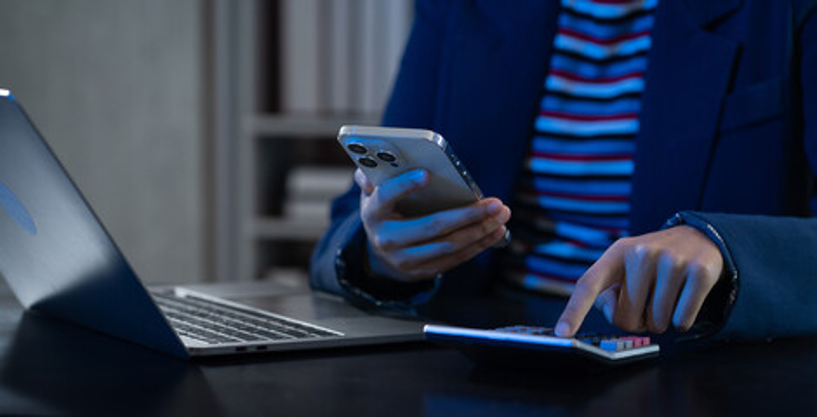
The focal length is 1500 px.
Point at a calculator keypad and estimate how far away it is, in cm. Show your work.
Position in the image: (586, 337)
Edges: (496, 329), (649, 344)
Apparent span = sqrt((649 - 496)**2 + (344 - 329)**2) = 154 px
True span ~ 10.5 cm
Distance from the camera = focal length * true span / apparent span = 1500 * 10.5 / 154 = 102.3 cm
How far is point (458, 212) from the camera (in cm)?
121.8
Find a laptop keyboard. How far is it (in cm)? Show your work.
Position in the image: (230, 322)
Edges: (157, 303), (341, 334)
Apparent span = sqrt((341 - 157)**2 + (334 - 303)**2) = 187 px
True span ~ 14.7 cm
Distance from the camera = focal length * true span / apparent span = 1500 * 14.7 / 187 = 117.9 cm
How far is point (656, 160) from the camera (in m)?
1.514
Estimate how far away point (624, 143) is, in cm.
159.1
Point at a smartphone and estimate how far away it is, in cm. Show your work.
Position in the image: (412, 157)
Edges: (341, 129), (508, 235)
Apparent span = sqrt((508 - 341)**2 + (235 - 129)**2) = 198 px
True span ~ 15.4 cm
Distance from the camera = focal length * true span / apparent span = 1500 * 15.4 / 198 = 116.7 cm
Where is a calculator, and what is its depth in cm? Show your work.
Position in the image: (543, 346)
Edges: (426, 337), (657, 355)
Apparent span = sqrt((657 - 426)**2 + (355 - 337)**2) = 232 px
True span ~ 15.6 cm
Distance from the camera = focal length * true span / apparent span = 1500 * 15.6 / 232 = 100.9 cm
